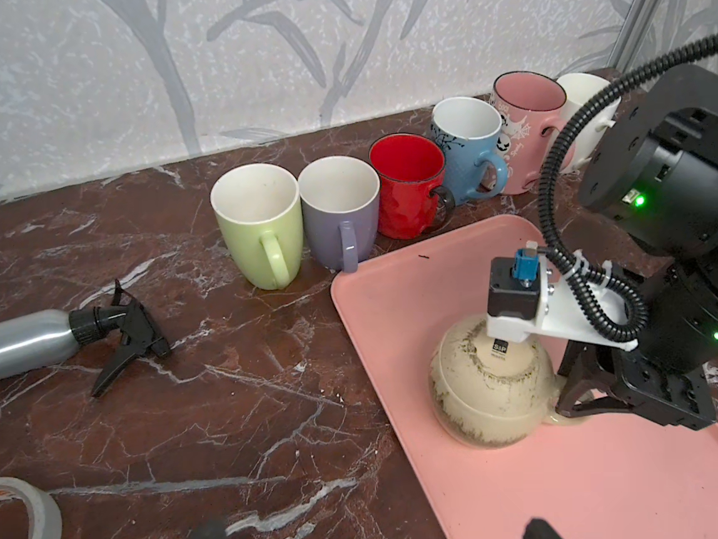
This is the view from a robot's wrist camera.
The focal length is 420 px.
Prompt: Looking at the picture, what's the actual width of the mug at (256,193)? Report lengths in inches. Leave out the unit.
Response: 2.9

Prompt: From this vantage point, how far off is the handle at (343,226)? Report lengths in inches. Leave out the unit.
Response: 16.6

